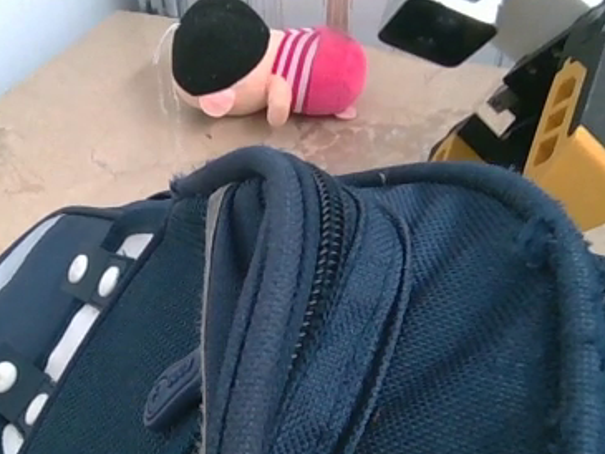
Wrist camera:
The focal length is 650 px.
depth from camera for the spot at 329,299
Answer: 11.3 cm
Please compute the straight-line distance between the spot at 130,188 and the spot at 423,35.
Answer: 32.8 cm
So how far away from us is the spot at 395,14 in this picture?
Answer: 28.1 cm
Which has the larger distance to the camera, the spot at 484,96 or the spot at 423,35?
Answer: The spot at 484,96
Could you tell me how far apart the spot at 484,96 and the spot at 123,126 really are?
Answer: 34.7 cm
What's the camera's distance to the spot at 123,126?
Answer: 61.7 cm
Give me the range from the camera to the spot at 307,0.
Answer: 80.9 cm
